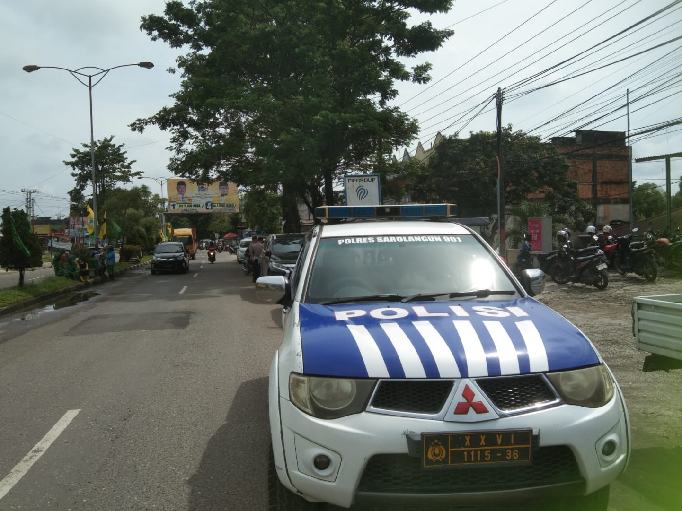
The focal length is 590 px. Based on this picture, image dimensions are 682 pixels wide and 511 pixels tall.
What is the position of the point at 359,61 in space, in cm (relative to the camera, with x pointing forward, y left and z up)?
(2397, -74, 788)

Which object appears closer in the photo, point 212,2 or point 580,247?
point 580,247

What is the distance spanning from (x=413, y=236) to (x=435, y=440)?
2.13 meters

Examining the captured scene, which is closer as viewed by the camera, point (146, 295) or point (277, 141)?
point (146, 295)

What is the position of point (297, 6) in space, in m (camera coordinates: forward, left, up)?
(23.79, 1.75, 10.02)

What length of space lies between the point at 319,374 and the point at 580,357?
1.32 metres

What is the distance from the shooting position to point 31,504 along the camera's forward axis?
3701mm

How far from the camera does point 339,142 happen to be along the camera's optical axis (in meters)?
23.7

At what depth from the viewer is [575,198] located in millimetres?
36500

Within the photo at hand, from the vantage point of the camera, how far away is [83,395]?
6245mm

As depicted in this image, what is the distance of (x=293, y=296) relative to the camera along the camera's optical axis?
4.41 meters

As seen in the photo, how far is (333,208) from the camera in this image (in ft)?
17.2

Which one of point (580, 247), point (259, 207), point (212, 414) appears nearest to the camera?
point (212, 414)

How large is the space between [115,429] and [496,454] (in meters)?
3.60

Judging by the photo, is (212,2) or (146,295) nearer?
(146,295)

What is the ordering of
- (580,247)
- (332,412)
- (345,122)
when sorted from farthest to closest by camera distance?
(345,122)
(580,247)
(332,412)

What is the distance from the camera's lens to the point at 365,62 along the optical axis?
24.3m

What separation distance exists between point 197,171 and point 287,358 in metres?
24.6

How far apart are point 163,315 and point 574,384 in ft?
36.6

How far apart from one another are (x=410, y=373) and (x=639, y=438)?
109 inches

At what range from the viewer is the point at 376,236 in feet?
15.0

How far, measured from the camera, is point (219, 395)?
614cm

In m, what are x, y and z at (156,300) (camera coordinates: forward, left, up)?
(16.26, 5.05, -1.23)
